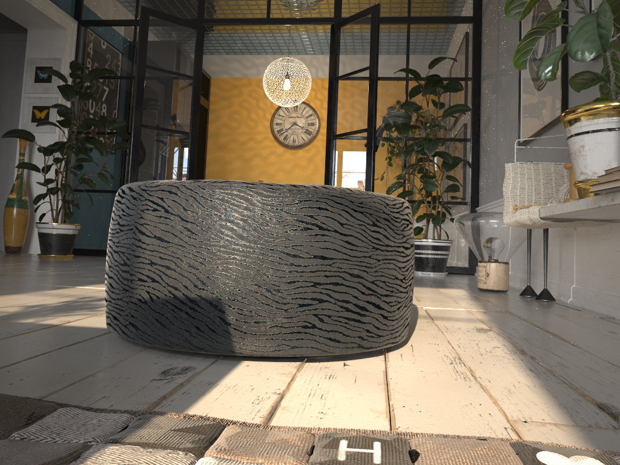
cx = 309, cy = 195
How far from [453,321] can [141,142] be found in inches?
151

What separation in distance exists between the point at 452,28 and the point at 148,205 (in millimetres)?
4561

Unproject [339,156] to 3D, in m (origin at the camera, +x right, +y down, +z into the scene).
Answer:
(0.27, -0.36, 4.90)

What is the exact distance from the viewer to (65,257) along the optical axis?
14.8 feet

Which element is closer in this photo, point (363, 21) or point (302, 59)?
point (363, 21)

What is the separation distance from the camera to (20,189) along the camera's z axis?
4.95 metres

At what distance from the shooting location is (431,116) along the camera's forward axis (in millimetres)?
4947

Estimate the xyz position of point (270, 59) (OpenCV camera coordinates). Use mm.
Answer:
(-581, -2035, 7966)

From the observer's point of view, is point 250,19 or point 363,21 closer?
point 363,21

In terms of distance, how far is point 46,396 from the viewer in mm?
744

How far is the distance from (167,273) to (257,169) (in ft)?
22.6

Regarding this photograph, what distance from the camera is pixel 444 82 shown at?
496cm

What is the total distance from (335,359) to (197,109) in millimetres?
4444

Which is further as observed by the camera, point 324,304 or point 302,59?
point 302,59

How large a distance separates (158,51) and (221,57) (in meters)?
3.16

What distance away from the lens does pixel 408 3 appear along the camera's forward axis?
506 cm

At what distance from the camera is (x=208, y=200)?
0.99 metres

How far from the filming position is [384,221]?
43.0 inches

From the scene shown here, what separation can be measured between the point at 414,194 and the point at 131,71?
119 inches

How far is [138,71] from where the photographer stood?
485 cm

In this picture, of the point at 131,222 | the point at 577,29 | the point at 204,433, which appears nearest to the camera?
the point at 204,433

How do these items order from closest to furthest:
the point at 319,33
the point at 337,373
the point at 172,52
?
the point at 337,373
the point at 172,52
the point at 319,33

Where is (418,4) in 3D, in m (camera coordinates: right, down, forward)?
(1.03, -1.81, 5.06)
